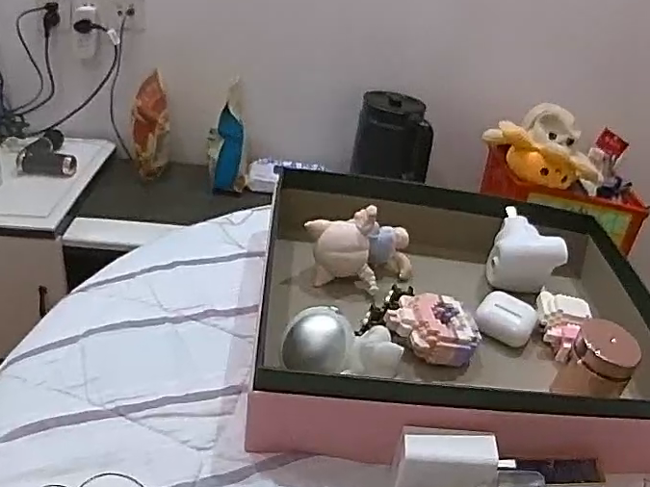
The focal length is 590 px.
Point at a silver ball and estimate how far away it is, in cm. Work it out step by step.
Pixel: (317, 340)
Edges: (283, 339), (350, 339)
Apparent span = 350 − 283 = 67 px
True span ≈ 3.7 cm
Depth = focal length × true span / apparent span = 590 × 3.7 / 67 = 32.6 cm
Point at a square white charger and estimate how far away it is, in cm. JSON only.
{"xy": [443, 463], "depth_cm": 27.2}
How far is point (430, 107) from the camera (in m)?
1.178
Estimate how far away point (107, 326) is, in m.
0.373
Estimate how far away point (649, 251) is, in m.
1.324
